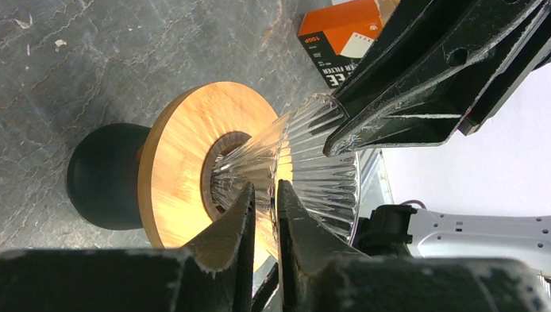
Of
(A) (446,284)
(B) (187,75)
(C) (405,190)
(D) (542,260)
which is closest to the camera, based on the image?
(A) (446,284)

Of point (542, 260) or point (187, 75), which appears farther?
point (542, 260)

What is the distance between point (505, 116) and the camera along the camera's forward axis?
0.648 m

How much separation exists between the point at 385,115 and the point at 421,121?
33 mm

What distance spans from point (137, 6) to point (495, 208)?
0.801m

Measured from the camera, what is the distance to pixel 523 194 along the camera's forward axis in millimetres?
710

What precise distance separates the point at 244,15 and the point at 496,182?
632 millimetres

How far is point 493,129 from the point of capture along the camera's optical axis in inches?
26.49

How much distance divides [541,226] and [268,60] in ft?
1.300

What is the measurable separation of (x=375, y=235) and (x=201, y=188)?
400mm

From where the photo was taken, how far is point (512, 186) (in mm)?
711

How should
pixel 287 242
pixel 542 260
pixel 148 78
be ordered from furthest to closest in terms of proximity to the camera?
pixel 542 260
pixel 148 78
pixel 287 242

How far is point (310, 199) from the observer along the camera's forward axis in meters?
0.207

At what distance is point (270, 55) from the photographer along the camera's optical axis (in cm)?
47.7

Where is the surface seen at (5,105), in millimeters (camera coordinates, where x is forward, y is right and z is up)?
(229, -185, 35)

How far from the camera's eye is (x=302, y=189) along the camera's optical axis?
8.12 inches

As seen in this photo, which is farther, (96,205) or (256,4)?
(256,4)

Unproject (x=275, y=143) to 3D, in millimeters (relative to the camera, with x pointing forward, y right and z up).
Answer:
(166, 0, 6)

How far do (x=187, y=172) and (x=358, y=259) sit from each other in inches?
6.04

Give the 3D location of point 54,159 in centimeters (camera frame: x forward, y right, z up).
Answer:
(25.4, -16.6, -0.3)

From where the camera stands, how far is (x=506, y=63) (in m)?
0.171

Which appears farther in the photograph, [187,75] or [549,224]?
[549,224]

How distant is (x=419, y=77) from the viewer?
0.170m
